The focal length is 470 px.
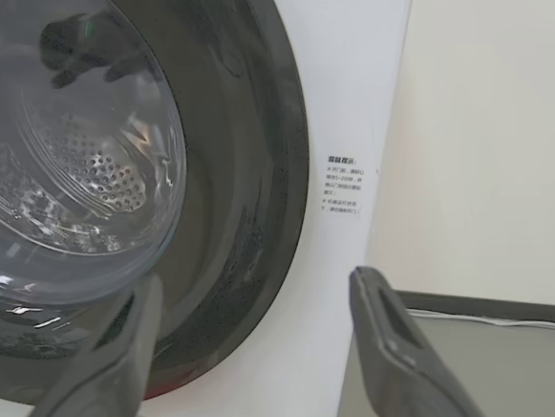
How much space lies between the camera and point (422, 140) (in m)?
0.75

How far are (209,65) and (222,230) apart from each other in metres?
0.12

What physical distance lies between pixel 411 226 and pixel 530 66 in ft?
1.00

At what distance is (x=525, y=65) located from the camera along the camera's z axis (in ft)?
2.28

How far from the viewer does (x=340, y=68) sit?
0.32 metres

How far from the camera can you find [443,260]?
2.805 feet

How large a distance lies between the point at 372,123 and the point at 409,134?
1.448 feet

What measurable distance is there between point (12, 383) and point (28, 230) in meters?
0.14

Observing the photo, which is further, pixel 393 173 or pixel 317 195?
pixel 393 173

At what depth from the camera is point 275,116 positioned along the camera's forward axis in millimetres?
311

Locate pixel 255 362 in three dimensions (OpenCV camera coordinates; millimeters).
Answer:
(-20, 140, 427)

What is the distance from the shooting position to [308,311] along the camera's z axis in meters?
0.40

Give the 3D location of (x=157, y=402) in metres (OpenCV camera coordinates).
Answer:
(-0.118, 0.190, 0.454)

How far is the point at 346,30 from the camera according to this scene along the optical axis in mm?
311

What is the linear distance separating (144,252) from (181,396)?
0.506ft

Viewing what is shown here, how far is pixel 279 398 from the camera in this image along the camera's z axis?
0.44 m

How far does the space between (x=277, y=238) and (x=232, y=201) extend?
4.2 centimetres

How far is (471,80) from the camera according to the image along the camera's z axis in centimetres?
70.9

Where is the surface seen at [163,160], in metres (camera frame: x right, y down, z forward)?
(-0.095, -0.040, 0.387)

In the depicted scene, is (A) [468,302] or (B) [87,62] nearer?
(B) [87,62]
